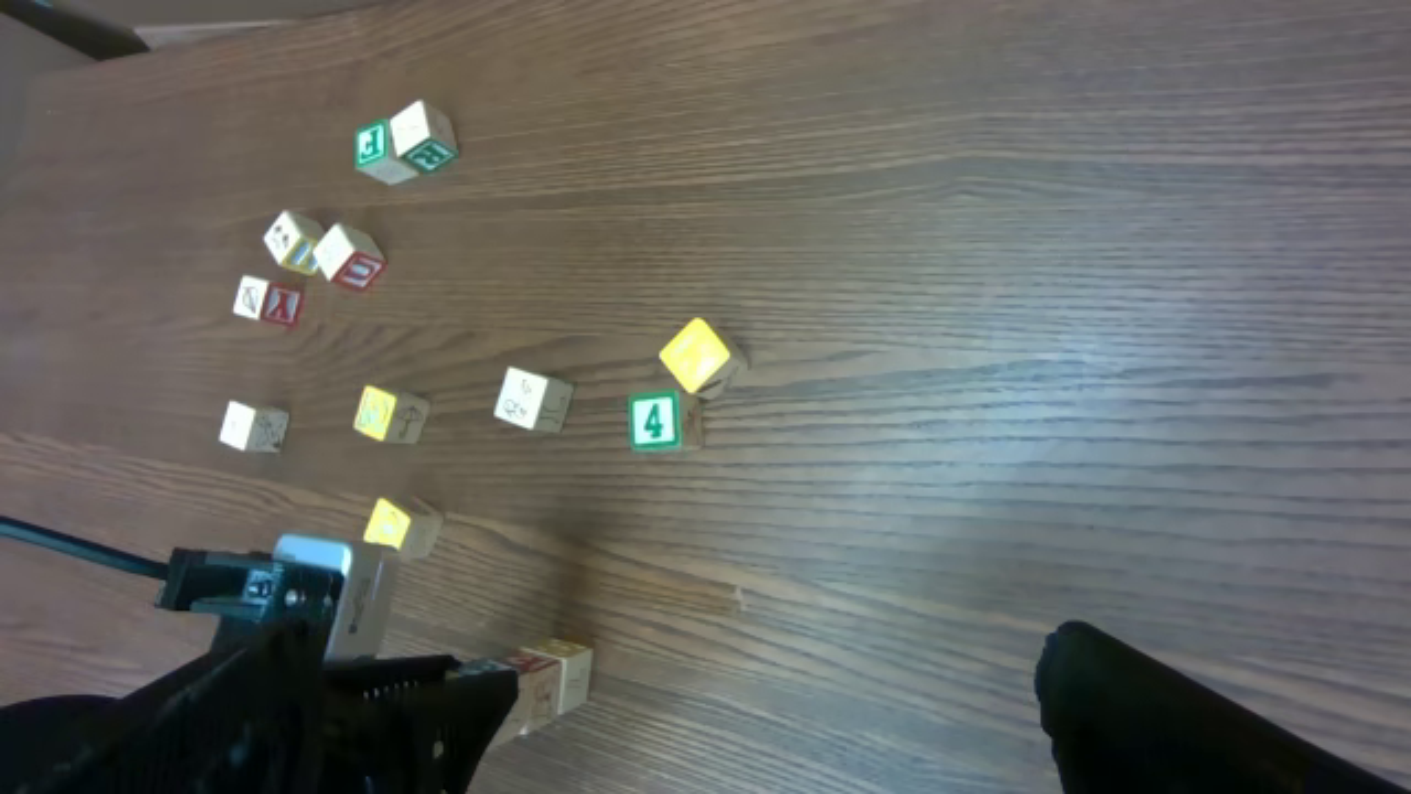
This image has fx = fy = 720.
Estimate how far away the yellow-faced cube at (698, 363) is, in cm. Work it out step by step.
Physical span: about 3.2 cm
Edge pixels: (680, 382), (724, 338)
Apparent span = sqrt((724 - 680)^2 + (382 - 338)^2) = 62 px
Depth = focal length * physical span / apparent span = 720 * 3.2 / 62 = 37.2 cm
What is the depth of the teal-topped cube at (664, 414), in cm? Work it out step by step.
Physical span: about 3.1 cm
Edge pixels: (664, 391), (664, 451)
Apparent span = 451 - 391 = 60 px
Depth = focal length * physical span / apparent span = 720 * 3.1 / 60 = 37.2 cm
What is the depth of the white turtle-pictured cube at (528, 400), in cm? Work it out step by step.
Physical span: about 3.8 cm
Edge pixels: (502, 393), (565, 411)
Apparent span = sqrt((565 - 502)^2 + (411 - 393)^2) = 66 px
Depth = focal length * physical span / apparent span = 720 * 3.8 / 66 = 41.5 cm
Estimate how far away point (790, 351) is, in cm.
38.3
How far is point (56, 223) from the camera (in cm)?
70.2
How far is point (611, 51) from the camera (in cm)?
45.6
